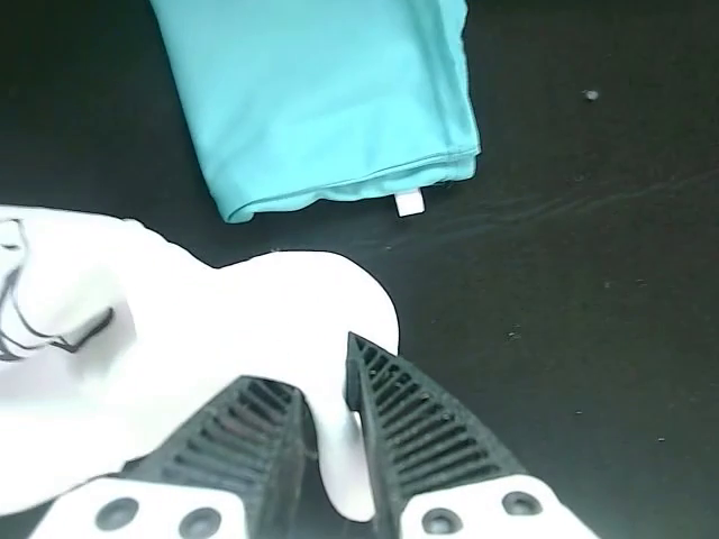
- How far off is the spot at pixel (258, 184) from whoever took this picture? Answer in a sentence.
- The estimated depth of the spot at pixel (258, 184) from the camera is 10.8 inches.
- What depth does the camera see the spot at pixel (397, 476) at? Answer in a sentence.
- The range from the camera to the spot at pixel (397, 476) is 3.3 inches.
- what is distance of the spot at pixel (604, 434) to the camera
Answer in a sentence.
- The z-distance from the camera to the spot at pixel (604, 434) is 12.8 inches.
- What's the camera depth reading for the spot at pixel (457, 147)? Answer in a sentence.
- From where the picture was taken, the spot at pixel (457, 147) is about 11.2 inches away.
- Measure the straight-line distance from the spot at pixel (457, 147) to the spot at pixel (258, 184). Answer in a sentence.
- The estimated distance from the spot at pixel (258, 184) to the spot at pixel (457, 147) is 4.4 inches.
